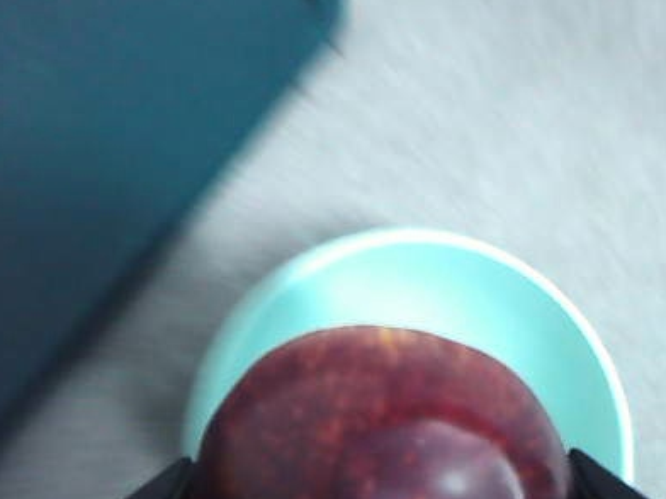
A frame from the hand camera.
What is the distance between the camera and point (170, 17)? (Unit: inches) 12.6 in
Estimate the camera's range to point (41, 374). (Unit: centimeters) 26.2 cm
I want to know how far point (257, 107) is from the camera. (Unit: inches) 12.0 in
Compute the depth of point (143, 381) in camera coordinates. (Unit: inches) 10.5 in
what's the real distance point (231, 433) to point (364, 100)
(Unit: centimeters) 22.7 cm
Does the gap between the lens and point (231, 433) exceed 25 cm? No
